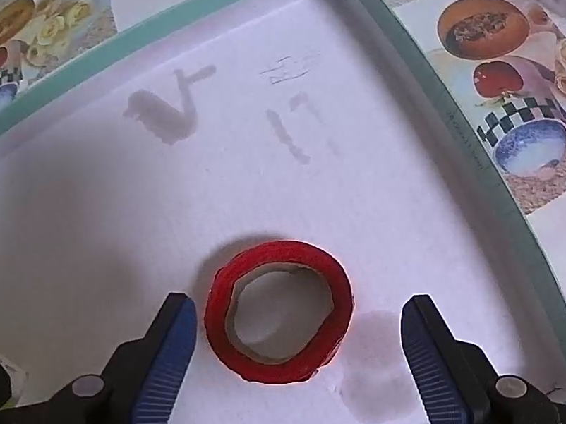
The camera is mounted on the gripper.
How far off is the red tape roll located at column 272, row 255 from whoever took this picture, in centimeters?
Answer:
Around 16.5 cm.
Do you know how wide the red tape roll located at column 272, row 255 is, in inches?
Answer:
About 2.1 in across.
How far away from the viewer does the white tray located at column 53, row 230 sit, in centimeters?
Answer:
19.4 cm, roughly.
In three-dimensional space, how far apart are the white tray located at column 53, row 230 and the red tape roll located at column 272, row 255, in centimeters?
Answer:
Estimated: 11.7 cm.
